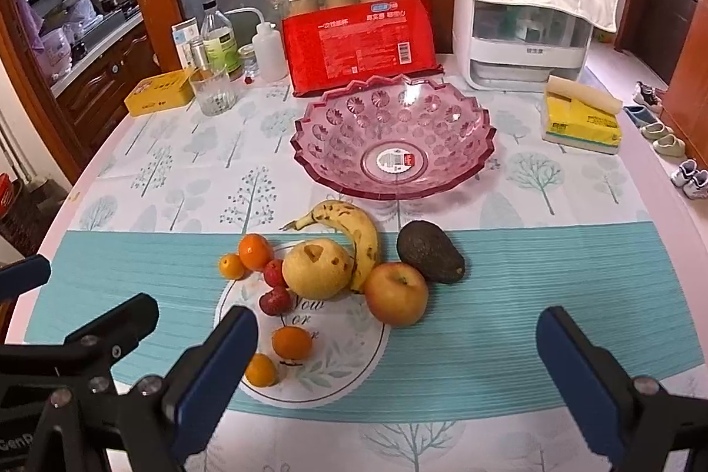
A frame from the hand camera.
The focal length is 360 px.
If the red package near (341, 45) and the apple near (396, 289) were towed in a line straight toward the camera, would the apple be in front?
yes
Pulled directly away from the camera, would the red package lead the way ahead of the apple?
yes
